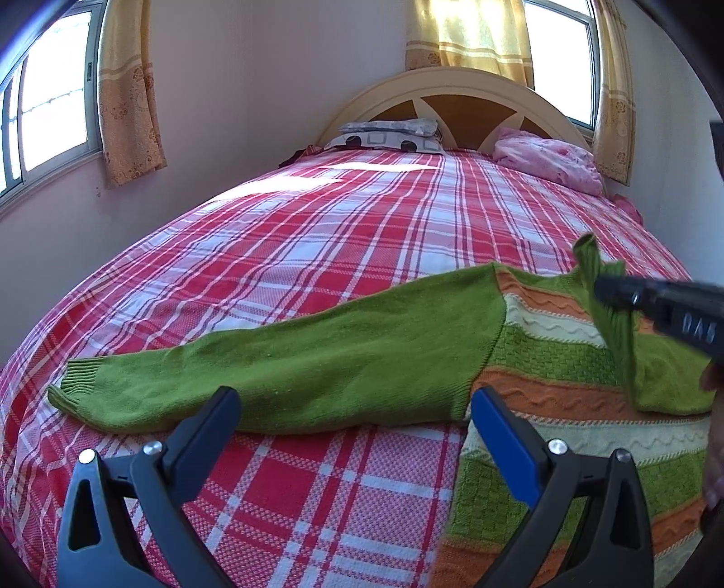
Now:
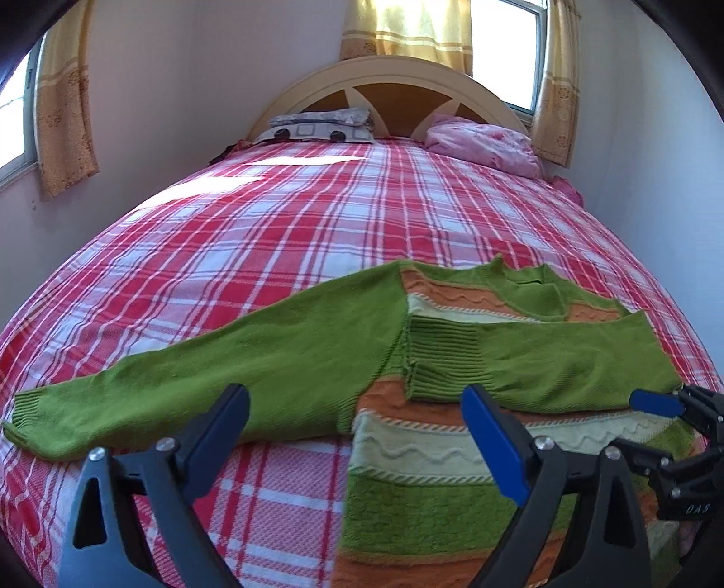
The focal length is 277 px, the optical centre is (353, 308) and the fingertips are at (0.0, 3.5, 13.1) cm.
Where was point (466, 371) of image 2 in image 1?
[561, 368]
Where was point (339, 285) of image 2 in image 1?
[439, 281]
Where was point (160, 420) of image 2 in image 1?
[256, 396]
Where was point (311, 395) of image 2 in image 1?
[423, 380]
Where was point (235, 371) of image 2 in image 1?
[338, 354]
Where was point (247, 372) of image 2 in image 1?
[352, 356]
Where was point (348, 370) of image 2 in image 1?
[456, 359]
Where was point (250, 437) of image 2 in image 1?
[357, 420]
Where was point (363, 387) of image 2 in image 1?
[473, 375]
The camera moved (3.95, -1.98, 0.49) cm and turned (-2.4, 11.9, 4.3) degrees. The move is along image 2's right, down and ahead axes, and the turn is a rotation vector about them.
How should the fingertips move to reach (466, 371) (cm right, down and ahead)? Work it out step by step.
Match in image 1: (561, 368)
Lens distortion: too large to triangulate
Depth by eye ≈ 19.8 cm
Right of the camera ≈ 8.8 cm
Down from the camera ≈ 4.9 cm
From the fingertips = (right, down, depth) - fingertips = (8.8, 4.9, 19.8) - (0.0, 3.5, 13.1) = (8.8, 1.4, 6.7) cm
Is that point where the fingertips would close? no
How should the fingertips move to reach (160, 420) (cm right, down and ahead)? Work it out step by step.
Match in image 1: (256, 396)
Lens distortion: too large to triangulate
Depth by eye ≈ 13.7 cm
Right of the camera ≈ -12.5 cm
Down from the camera ≈ 7.3 cm
From the fingertips = (right, down, depth) - fingertips = (-12.5, 7.3, 13.7) - (0.0, 3.5, 13.1) = (-12.5, 3.8, 0.6) cm
Is that point where the fingertips would close? no
